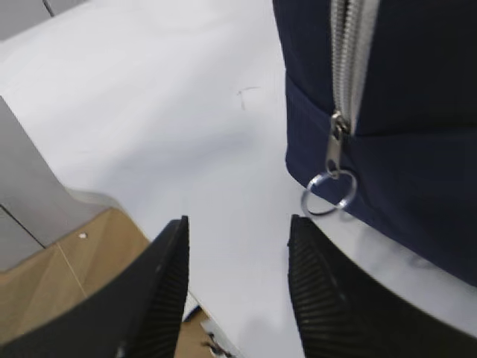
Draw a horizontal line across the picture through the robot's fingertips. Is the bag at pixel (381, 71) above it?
yes
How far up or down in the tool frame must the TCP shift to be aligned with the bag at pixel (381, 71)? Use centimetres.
5.1 cm up
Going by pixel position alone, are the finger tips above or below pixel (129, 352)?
above
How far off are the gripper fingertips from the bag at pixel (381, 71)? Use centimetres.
approx 7.3 cm
